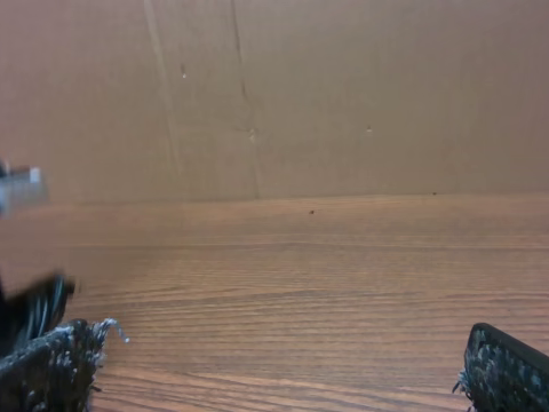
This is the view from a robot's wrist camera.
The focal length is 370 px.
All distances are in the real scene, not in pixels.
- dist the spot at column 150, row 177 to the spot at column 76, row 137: 0.154 m
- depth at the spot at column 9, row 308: 0.302 m
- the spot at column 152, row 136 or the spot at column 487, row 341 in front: the spot at column 487, row 341
